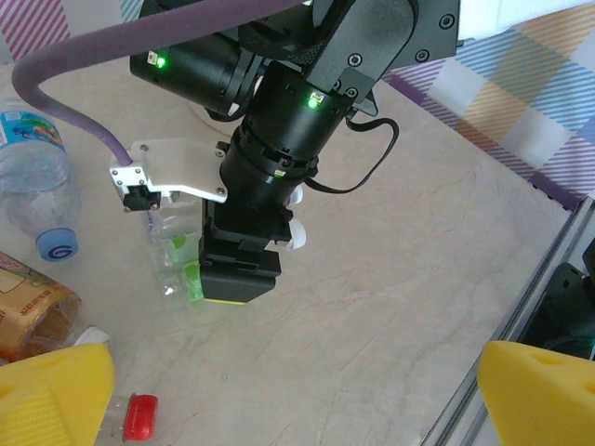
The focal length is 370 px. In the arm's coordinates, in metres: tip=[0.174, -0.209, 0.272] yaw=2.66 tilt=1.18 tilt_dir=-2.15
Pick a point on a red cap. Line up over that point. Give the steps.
Red cap: pixel (141, 415)
Spot straight below the gripper: below the image
Error right in the image ≈ -0.062 m
Error up in the image ≈ 0.033 m
Image right, in the arm's axes = (cos(yaw), sin(yaw)) = (cos(2.66), sin(2.66)) = (-0.886, 0.463)
Image up, in the arm's axes = (-sin(yaw), cos(yaw)) = (-0.463, -0.886)
Move = error right · image right + error up · image up = -0.062 · (-0.886, 0.463) + 0.033 · (-0.463, -0.886) = (0.040, -0.058) m
New position = tip + move = (0.174, -0.209) + (0.040, -0.058) = (0.214, -0.267) m
Distance to move = √(0.040² + (-0.058)²) = 0.070 m
Lined up before moving (within 0.02 m)? 0.070 ≥ 0.02, so no
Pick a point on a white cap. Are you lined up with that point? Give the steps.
White cap: pixel (91, 334)
Spot straight below the gripper: below the image
Error right in the image ≈ -0.114 m
Error up in the image ≈ 0.088 m
Image right, in the arm's axes = (cos(yaw), sin(yaw)) = (cos(2.66), sin(2.66)) = (-0.886, 0.463)
Image up, in the arm's axes = (-sin(yaw), cos(yaw)) = (-0.463, -0.886)
Move = error right · image right + error up · image up = -0.114 · (-0.886, 0.463) + 0.088 · (-0.463, -0.886) = (0.060, -0.131) m
New position = tip + move = (0.174, -0.209) + (0.060, -0.131) = (0.234, -0.340) m
Distance to move = √(0.060² + (-0.131)²) = 0.144 m
Lined up (within 0.02 m)? 0.144 ≥ 0.02, so no
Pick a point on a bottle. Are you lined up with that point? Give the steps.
Bottle: pixel (40, 197)
Spot straight below the gripper: below the image
Error right in the image ≈ -0.196 m
Error up in the image ≈ 0.209 m
Image right, in the arm's axes = (cos(yaw), sin(yaw)) = (cos(2.66), sin(2.66)) = (-0.886, 0.463)
Image up, in the arm's axes = (-sin(yaw), cos(yaw)) = (-0.463, -0.886)
Move = error right · image right + error up · image up = -0.196 · (-0.886, 0.463) + 0.209 · (-0.463, -0.886) = (0.077, -0.276) m
New position = tip + move = (0.174, -0.209) + (0.077, -0.276) = (0.251, -0.485) m
Distance to move = √(0.077² + (-0.276)²) = 0.287 m
Lined up (within 0.02 m)? 0.287 ≥ 0.02, so no
